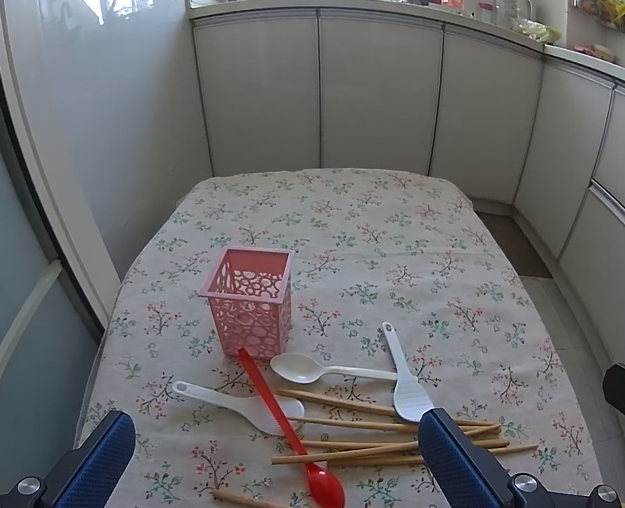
Input: Please tell me the depth of the spot at pixel (473, 149) as seen from the camera.
Output: 1133 mm
Input: Measure the spot at pixel (152, 400) to the spot at pixel (464, 266), straight line.
Output: 482 mm
Input: Need depth of the spot at pixel (367, 115) from the camera.
Output: 1092 mm
Input: Is the spot at pixel (124, 444) nearer than 50 mm to the camera or not? (yes/no)
Output: no
Input: does the camera sit more than 2000 mm from the spot at pixel (518, 270)
(yes/no)
Output: no
Input: Am I right that the spot at pixel (24, 114) is closer to the camera than the spot at pixel (464, 266), or not? (yes/no)
Output: yes
Input: Depth to the spot at pixel (152, 400), please.
Output: 308 mm
